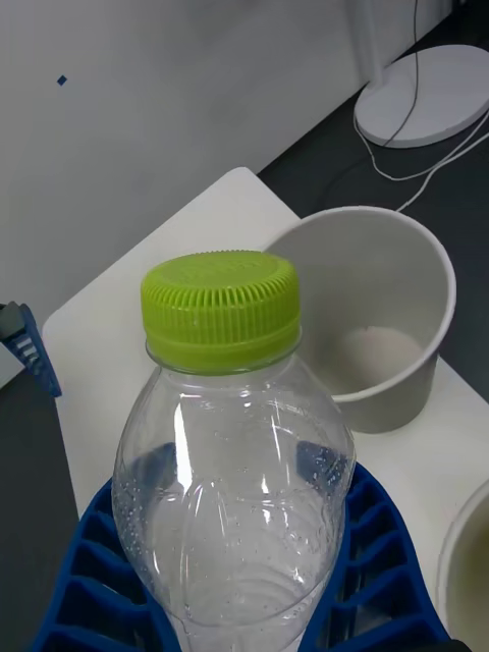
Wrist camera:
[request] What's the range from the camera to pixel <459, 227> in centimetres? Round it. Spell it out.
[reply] One hundred thirty-seven centimetres.
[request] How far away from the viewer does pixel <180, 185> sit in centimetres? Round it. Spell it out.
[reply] One hundred seventy-eight centimetres.
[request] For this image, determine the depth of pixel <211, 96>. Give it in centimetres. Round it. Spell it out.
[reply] One hundred fifty-nine centimetres.
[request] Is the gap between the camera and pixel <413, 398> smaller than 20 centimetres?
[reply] Nope.
